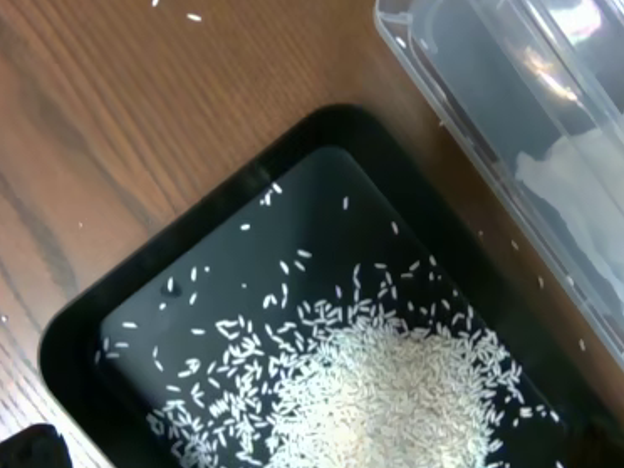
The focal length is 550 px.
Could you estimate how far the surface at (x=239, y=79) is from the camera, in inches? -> Roughly 11.3 inches.
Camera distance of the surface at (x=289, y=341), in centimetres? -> Somewhere near 27.6 centimetres.
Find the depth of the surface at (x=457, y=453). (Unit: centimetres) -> About 28.3 centimetres from the camera.
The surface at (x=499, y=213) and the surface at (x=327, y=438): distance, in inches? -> Close to 6.0 inches.
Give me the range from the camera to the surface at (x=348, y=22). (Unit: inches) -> The surface at (x=348, y=22) sits about 11.7 inches away.
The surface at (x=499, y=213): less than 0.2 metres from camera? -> nope
